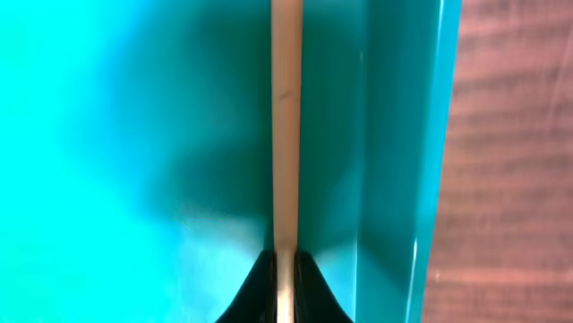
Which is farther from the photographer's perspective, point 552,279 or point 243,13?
point 552,279

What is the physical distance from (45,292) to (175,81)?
0.101 metres

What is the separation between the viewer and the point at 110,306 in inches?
4.46

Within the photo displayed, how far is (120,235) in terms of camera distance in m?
0.102

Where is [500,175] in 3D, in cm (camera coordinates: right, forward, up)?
(6.6, 8.8, -0.5)

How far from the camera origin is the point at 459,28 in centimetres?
7.5

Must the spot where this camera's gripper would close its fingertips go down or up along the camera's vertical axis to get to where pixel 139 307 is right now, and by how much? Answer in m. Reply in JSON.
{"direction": "down", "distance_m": 0.023}

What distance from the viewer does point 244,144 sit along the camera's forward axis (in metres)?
0.088

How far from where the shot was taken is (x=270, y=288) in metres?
0.068

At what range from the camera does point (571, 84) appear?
0.078 metres

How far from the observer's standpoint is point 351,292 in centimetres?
10.4

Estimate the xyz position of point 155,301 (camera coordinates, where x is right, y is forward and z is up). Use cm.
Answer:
(-5.0, 11.1, -5.4)

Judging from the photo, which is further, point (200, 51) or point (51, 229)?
point (51, 229)

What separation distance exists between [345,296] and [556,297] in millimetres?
75

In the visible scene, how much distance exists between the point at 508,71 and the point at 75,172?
0.133m

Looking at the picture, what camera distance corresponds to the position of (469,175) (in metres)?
0.089

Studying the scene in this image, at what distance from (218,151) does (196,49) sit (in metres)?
0.029

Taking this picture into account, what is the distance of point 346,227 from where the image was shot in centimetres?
9.3

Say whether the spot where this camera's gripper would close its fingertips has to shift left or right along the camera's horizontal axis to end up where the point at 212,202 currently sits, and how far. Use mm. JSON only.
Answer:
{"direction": "left", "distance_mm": 23}

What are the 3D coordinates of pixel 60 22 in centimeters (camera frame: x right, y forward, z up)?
(-6.1, 7.8, 3.7)

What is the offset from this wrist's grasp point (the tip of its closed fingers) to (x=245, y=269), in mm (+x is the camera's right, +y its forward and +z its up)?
(-13, 9, -4)

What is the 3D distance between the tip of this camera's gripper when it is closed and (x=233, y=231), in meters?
0.021

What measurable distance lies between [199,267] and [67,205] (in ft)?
0.163
